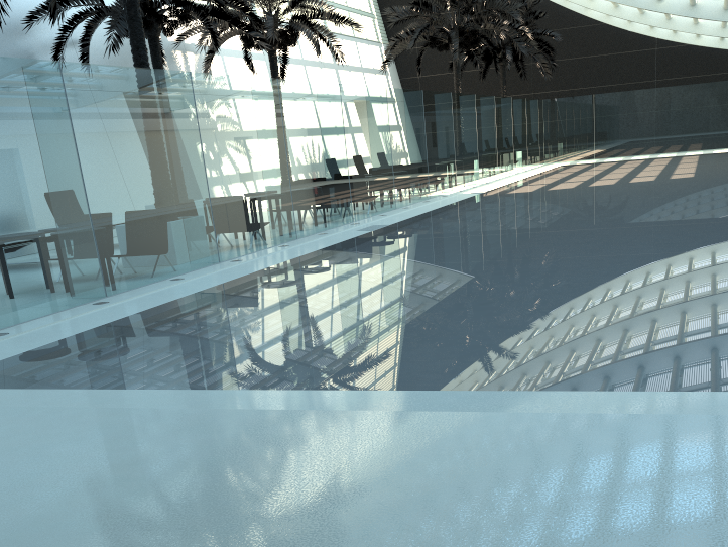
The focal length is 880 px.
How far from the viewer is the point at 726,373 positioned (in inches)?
212

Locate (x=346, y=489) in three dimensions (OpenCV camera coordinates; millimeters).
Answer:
(-84, 974, 3931)

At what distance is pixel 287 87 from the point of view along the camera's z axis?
16.4 m

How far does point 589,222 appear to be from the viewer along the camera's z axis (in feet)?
49.4

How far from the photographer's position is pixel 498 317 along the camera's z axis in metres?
7.84

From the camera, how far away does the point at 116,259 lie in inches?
450

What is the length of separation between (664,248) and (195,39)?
19.3 meters

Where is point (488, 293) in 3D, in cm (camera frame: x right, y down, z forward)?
(127, 20, 914)

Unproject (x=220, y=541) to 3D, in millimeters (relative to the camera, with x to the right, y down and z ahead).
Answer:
(-596, 1082, 3493)

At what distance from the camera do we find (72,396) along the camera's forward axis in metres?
6.39

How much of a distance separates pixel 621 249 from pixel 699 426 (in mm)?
7328

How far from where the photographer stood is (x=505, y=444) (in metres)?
4.34

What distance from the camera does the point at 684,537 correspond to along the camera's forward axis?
311 cm

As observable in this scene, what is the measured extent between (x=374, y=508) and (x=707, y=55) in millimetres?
39862

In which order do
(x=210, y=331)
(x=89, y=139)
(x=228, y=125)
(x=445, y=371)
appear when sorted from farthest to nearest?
(x=228, y=125)
(x=89, y=139)
(x=210, y=331)
(x=445, y=371)

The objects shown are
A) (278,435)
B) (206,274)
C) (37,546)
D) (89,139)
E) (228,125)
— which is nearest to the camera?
(37,546)

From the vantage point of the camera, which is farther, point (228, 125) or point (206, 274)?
point (228, 125)

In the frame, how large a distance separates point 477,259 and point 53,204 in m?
5.16

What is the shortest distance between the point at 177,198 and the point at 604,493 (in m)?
10.1

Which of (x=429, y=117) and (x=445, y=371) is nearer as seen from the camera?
(x=445, y=371)

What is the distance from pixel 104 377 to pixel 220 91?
8.04 meters

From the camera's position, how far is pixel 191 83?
44.1ft

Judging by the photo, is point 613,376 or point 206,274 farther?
point 206,274
